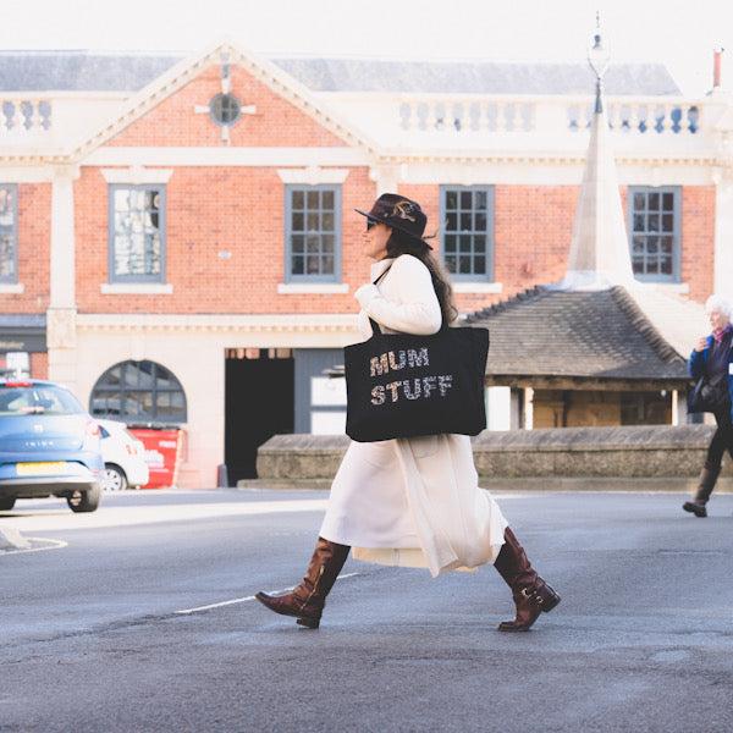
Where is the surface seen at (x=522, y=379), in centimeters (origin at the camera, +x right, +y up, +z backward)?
(225, -19, -2970)

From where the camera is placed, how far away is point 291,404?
4397 cm

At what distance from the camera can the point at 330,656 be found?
7.48m

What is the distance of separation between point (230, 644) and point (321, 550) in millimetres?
594

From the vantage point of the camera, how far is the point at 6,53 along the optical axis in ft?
162

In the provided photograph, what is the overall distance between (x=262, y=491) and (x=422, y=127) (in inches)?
607

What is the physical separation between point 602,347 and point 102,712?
2431 cm

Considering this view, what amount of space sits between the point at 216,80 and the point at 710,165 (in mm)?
10116

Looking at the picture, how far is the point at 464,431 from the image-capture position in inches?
316

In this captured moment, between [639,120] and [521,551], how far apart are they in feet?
114

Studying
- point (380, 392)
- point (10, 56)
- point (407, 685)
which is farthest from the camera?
point (10, 56)

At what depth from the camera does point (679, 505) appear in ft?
63.7

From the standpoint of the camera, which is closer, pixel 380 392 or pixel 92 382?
pixel 380 392

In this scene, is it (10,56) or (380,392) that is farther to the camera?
(10,56)

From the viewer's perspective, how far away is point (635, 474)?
2466 cm

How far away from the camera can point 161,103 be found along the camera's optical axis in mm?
40812

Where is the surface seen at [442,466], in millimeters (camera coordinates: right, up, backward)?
(302, -394, -8109)

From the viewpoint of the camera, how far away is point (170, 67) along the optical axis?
44.5 meters

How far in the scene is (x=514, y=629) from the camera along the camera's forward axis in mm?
8250

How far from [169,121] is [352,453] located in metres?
33.3

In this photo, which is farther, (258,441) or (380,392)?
(258,441)

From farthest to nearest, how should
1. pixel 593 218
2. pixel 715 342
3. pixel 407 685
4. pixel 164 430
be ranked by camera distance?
1. pixel 164 430
2. pixel 593 218
3. pixel 715 342
4. pixel 407 685

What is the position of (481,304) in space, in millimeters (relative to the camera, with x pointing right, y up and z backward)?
(2307, 1233, -41000)
